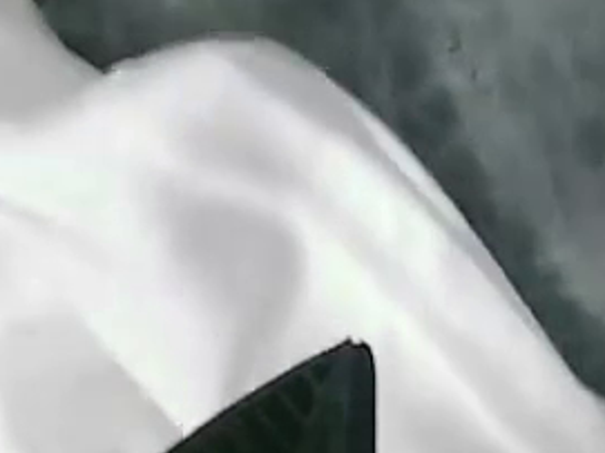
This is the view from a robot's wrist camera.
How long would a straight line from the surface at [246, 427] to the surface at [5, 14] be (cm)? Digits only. 7.5
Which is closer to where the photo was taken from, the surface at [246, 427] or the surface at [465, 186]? surface at [246, 427]
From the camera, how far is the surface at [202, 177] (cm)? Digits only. 15.5
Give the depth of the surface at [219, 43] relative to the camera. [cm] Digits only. 15.0
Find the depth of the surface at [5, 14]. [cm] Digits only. 15.3
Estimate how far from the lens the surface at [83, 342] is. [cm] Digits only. 17.6
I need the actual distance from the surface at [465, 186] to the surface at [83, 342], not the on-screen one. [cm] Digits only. 7.0
